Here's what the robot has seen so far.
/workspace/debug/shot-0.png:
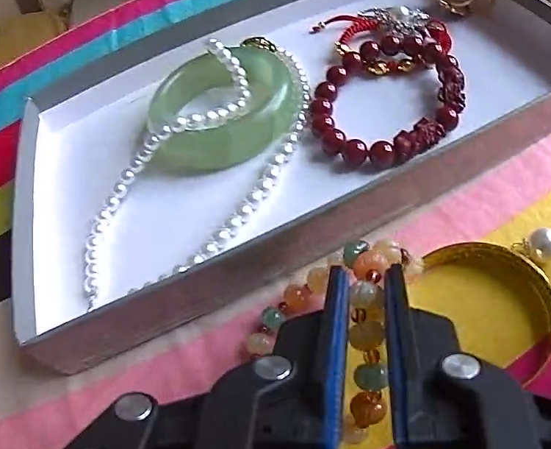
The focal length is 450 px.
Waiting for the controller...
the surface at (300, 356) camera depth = 9.4 centimetres
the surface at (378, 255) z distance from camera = 13.3 centimetres
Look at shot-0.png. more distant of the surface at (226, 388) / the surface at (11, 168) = the surface at (11, 168)
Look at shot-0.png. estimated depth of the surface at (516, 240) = 15.9 centimetres
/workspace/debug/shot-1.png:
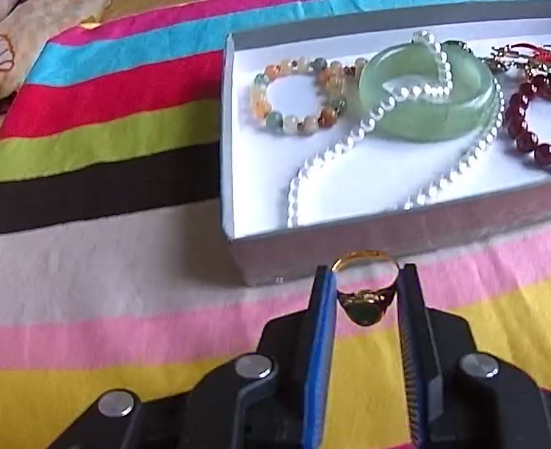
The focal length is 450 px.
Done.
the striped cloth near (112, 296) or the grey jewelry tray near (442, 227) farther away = the striped cloth
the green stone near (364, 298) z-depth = 12.7 centimetres
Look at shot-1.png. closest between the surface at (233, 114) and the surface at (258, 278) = the surface at (258, 278)
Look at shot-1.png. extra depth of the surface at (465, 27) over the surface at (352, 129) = 4.9 centimetres
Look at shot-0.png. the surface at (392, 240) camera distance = 17.3 centimetres
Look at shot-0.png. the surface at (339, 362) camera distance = 9.0 centimetres
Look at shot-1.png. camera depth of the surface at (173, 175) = 24.4 centimetres
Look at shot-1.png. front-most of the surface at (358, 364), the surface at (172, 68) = the surface at (358, 364)
